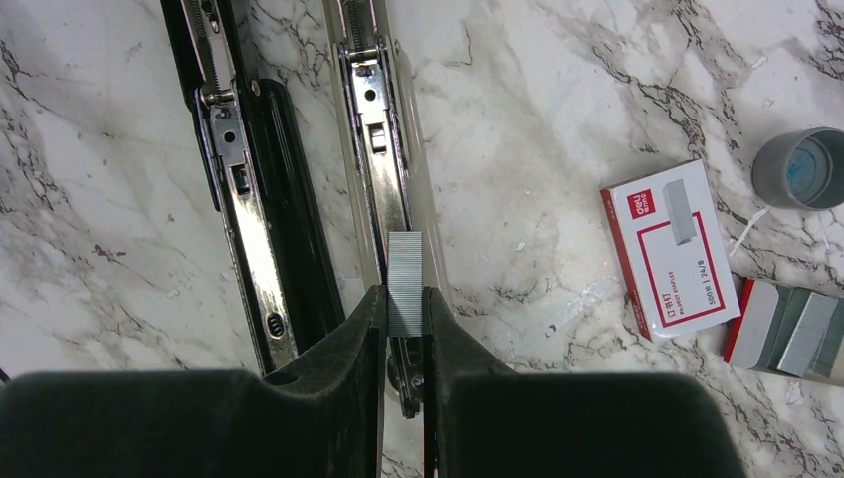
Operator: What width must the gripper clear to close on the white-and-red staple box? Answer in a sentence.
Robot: A grasp on the white-and-red staple box requires a jaw opening of about 4.1 centimetres.
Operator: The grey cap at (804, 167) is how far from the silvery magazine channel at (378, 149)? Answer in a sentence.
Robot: A straight line from the silvery magazine channel to the grey cap would be 16.8 centimetres long.
